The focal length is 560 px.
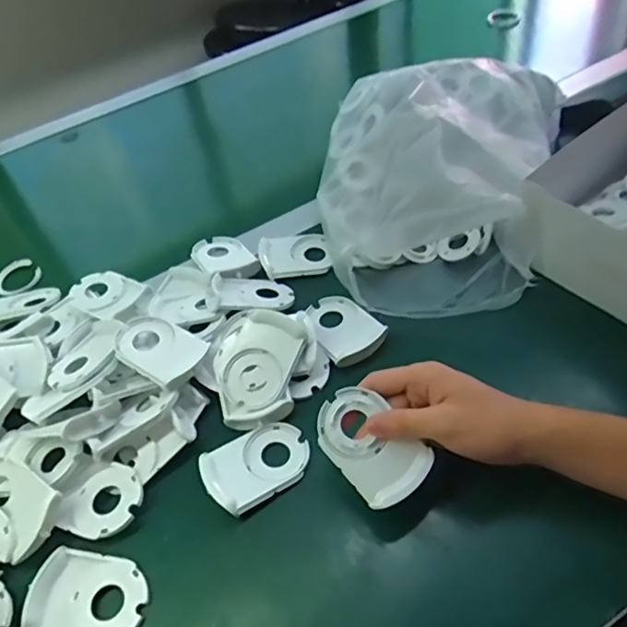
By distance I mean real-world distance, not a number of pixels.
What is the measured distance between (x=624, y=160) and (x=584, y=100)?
13.8cm

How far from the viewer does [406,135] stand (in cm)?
53.5

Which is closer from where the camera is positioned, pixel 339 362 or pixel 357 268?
pixel 339 362

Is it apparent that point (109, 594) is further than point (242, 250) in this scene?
No

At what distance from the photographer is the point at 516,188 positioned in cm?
49.6

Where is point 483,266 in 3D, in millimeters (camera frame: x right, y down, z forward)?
(170, -47, 557)

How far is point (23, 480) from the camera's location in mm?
436

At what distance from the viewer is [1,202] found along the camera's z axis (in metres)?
2.035

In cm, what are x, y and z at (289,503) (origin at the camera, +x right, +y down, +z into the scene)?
(-1.9, 14.5, 42.4)

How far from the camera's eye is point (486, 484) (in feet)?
1.361

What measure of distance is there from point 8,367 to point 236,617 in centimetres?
31.3

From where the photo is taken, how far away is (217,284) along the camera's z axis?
0.566m

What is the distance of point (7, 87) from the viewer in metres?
1.898

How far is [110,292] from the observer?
0.575 m

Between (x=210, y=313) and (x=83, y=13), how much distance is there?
1668 millimetres

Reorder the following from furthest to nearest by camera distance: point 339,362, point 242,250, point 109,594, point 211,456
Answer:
point 242,250, point 339,362, point 211,456, point 109,594

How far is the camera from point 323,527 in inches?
16.39

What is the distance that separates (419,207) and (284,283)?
0.159 metres

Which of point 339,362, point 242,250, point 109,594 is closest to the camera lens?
point 109,594

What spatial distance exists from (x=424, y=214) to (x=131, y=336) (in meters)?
0.288

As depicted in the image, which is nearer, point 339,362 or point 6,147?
point 339,362

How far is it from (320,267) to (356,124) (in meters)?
0.156

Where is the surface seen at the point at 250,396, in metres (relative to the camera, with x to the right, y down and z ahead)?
(-0.054, 0.070, 0.472)
